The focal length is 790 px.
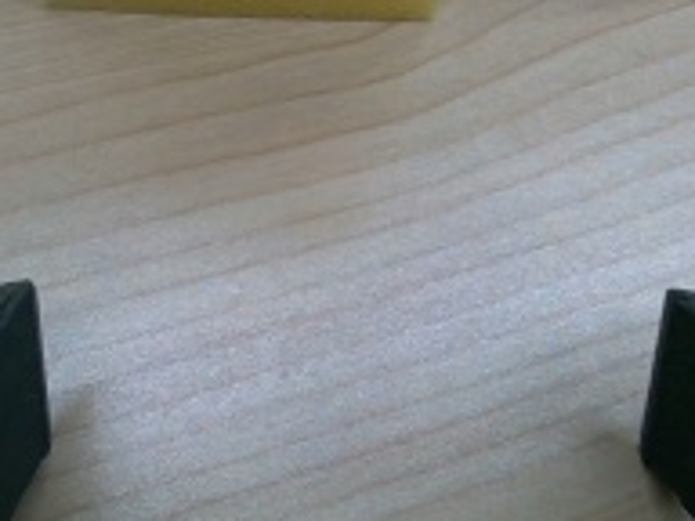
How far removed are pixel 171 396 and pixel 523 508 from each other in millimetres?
48

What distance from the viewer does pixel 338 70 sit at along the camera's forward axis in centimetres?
13.6

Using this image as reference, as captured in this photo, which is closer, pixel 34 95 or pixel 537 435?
pixel 537 435

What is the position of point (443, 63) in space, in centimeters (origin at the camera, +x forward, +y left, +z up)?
(13.9, -1.6, 3.4)

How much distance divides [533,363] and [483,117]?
0.044 metres

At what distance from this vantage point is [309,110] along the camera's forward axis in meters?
0.131

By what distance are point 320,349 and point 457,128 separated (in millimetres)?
46

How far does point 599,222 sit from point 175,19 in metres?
0.079

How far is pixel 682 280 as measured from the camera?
0.121 metres

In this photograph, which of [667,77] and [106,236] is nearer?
[106,236]

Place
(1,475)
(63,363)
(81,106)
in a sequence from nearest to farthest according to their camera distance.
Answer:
(1,475) → (63,363) → (81,106)

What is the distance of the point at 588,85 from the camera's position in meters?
0.139

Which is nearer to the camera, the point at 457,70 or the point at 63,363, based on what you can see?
the point at 63,363

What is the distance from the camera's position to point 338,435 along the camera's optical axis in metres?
0.104

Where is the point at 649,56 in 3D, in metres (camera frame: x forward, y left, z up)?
(0.144, -0.052, 0.036)

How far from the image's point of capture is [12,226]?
0.115 meters

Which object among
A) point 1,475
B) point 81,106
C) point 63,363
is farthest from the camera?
point 81,106

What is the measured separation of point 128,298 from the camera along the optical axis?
0.111 metres

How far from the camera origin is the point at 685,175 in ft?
0.430

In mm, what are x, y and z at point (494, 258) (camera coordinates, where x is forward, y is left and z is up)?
(120, -22, 0)

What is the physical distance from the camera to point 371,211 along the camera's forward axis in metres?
0.122
